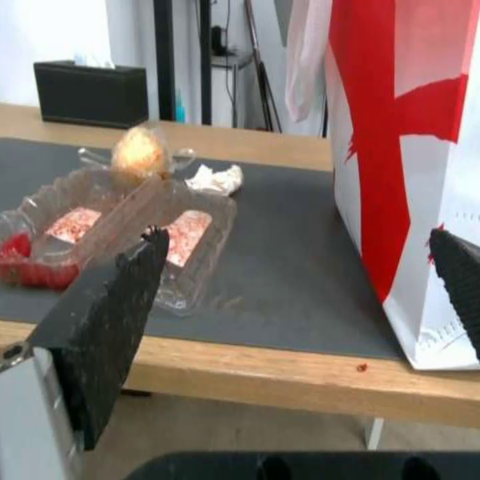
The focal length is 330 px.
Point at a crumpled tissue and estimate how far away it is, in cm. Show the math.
Pixel: (217, 179)
Edge pixels: (185, 179), (242, 180)
Span in the image = sqrt((242 - 185)^2 + (180 - 179)^2) = 57 px
True span ≈ 9.3 cm
Distance from the camera = focal length * true span / span in the image = 330 * 9.3 / 57 = 53.8 cm
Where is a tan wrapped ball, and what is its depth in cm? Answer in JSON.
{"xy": [139, 153], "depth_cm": 48.4}
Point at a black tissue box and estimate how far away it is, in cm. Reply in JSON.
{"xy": [91, 93], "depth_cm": 72.9}
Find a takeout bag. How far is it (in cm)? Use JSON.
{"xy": [465, 153], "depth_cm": 22.5}
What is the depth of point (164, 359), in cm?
26.3
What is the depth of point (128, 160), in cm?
47.8
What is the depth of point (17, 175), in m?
0.492
